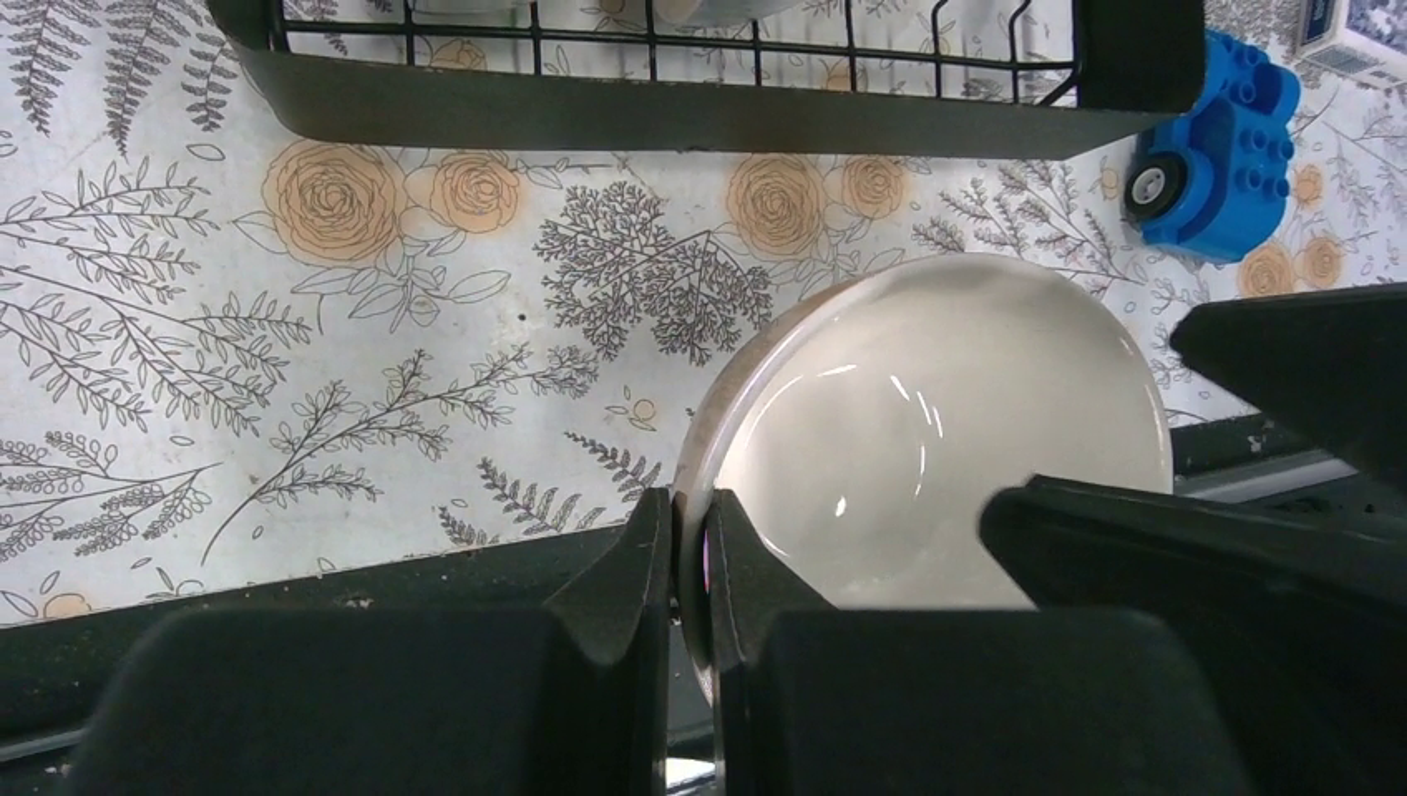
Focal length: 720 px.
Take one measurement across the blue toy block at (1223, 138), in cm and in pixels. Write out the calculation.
True size ≈ 9.6 cm
Opposite edges: (1188, 253), (1251, 47)
Apparent size = sqrt((1251 - 1188)^2 + (253 - 47)^2) = 215 px
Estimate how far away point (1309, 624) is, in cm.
8.0
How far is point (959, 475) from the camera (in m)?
0.18
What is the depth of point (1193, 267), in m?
0.33
